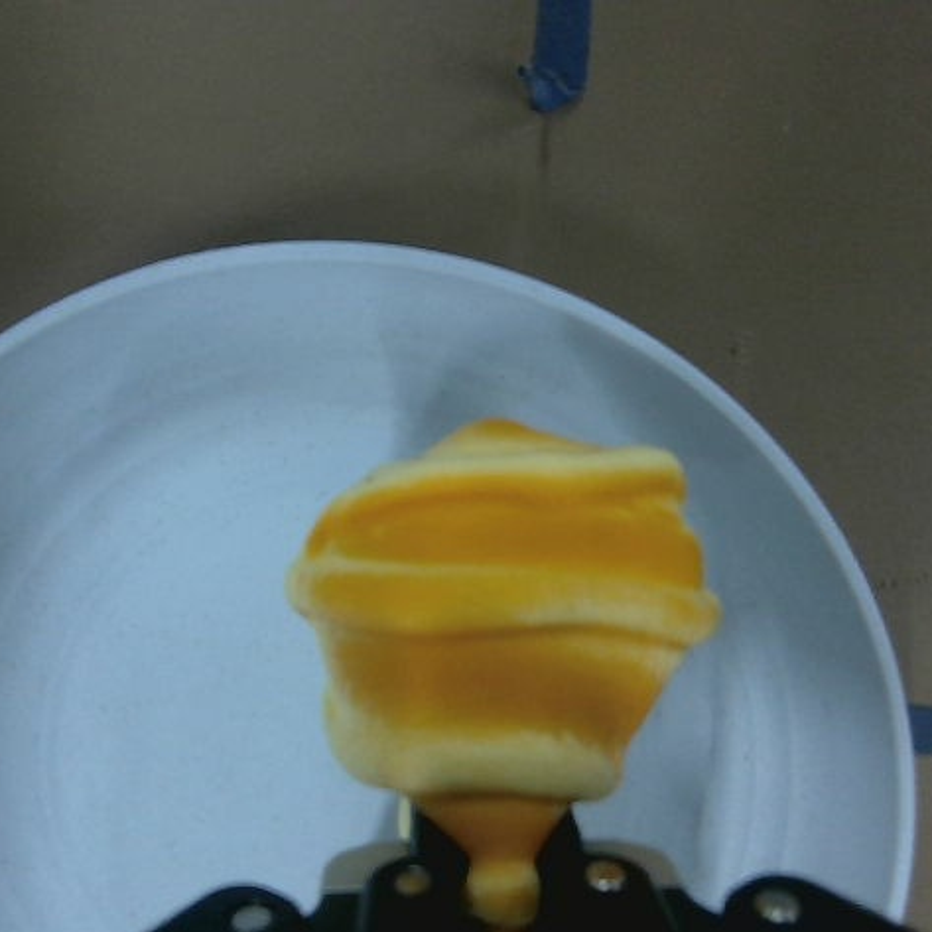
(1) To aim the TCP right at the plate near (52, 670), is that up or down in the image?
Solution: up
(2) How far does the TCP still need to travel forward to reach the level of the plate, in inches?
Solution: 0.6 inches
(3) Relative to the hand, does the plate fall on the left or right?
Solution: left
